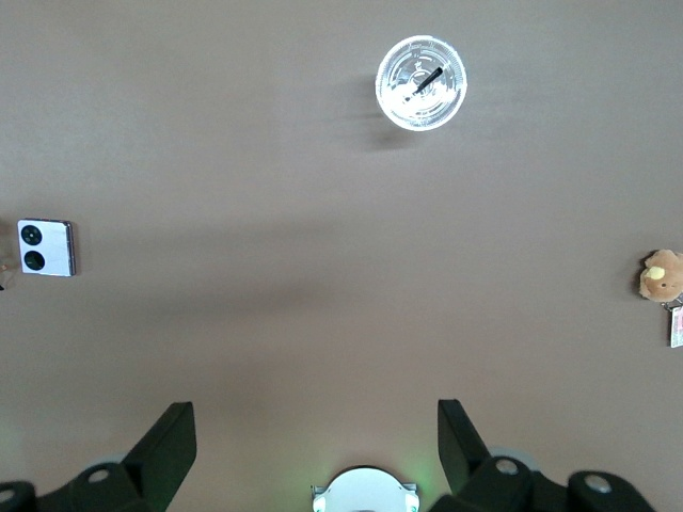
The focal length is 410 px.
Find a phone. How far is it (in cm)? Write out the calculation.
Position in the image: (47, 248)
Edge pixels: (19, 248), (74, 248)
Apparent size = 74 - 19 = 55 px
Real size ≈ 8.2 cm
Distance = focal length * real size / apparent size = 410 * 8.2 / 55 = 61.1 cm
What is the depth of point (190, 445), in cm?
14.7
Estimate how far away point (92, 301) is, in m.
0.660
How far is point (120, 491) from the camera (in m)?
0.097
